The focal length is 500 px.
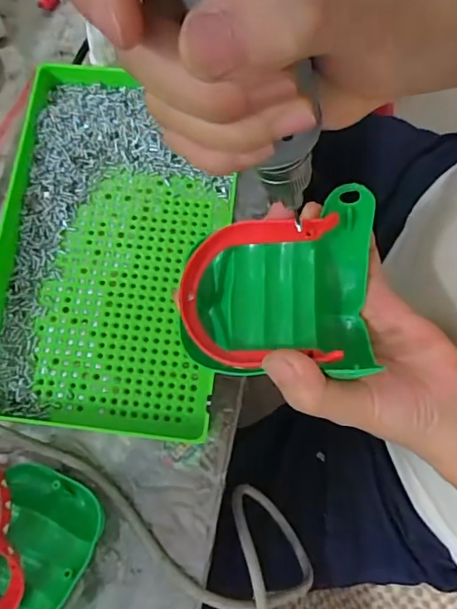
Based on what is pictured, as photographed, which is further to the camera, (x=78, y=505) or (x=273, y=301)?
(x=78, y=505)

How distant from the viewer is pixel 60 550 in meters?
0.275

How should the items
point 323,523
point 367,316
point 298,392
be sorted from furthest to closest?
point 323,523 → point 367,316 → point 298,392

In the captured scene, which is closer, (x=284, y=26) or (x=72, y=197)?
(x=284, y=26)

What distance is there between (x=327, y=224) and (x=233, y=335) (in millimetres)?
73

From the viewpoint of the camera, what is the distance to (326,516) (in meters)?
0.433

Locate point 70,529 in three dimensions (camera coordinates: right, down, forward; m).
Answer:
(-0.091, 0.130, 0.282)

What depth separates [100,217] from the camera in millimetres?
349

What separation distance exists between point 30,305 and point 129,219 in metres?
0.088

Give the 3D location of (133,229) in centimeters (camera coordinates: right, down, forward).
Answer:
(-6.6, -5.2, 34.7)

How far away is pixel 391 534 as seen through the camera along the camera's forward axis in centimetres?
41.9

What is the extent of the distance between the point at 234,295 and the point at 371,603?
43.3cm

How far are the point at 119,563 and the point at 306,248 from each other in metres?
0.219

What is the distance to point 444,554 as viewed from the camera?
0.404 metres

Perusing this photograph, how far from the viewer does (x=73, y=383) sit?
1.047ft

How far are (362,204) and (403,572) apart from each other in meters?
0.351

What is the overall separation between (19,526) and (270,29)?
289mm

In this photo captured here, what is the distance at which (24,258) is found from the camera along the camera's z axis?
337 mm

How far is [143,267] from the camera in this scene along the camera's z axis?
1.114ft

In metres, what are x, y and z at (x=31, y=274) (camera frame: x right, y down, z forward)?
(-0.133, -0.020, 0.336)

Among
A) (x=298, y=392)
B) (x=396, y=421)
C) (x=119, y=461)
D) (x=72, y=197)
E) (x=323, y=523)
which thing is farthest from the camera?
(x=323, y=523)

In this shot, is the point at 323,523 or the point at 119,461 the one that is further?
the point at 323,523

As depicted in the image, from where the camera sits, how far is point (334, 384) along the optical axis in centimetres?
22.2
